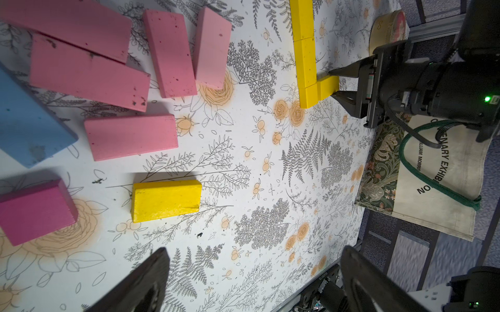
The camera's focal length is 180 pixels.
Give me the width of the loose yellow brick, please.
3.3 cm
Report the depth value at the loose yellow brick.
16.7 cm
